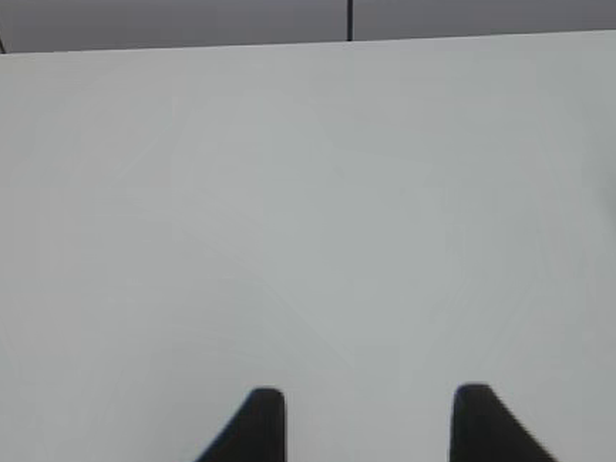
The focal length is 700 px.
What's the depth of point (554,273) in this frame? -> Somewhere near 416 mm.
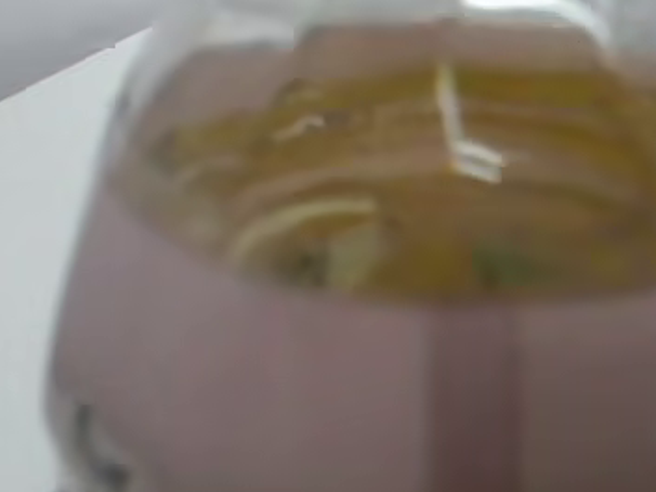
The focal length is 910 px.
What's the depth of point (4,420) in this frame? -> Somewhere near 282 mm.
